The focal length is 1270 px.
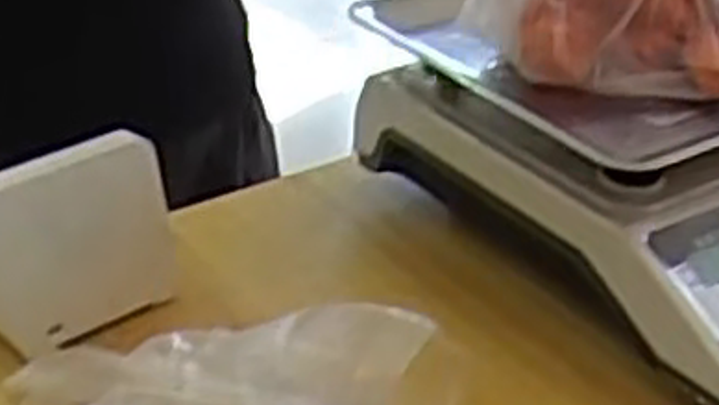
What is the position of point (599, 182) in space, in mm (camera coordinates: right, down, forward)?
(118, -10, 619)

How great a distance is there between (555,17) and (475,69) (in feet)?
0.177

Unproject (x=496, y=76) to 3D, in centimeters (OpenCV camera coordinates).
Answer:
(7.4, -6.8, 69.0)

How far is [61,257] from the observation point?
2.105 ft

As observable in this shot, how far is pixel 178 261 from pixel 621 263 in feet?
0.784

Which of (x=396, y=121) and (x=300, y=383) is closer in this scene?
(x=300, y=383)

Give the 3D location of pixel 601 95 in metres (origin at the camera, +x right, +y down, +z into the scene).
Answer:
(0.126, -0.056, 0.662)

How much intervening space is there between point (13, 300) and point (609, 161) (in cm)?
29.5

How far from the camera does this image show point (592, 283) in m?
0.628

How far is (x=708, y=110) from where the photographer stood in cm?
65.5

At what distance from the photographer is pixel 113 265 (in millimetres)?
662

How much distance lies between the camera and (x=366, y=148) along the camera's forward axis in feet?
2.532

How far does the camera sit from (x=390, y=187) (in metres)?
0.770

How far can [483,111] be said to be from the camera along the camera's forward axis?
68.0 centimetres

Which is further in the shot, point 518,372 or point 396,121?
point 396,121

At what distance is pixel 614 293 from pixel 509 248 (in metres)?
0.076

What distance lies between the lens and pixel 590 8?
2.180ft

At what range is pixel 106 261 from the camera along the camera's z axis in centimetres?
65.9

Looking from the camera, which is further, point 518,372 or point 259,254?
point 259,254

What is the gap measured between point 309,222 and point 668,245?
23.3 cm

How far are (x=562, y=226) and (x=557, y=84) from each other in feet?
0.265
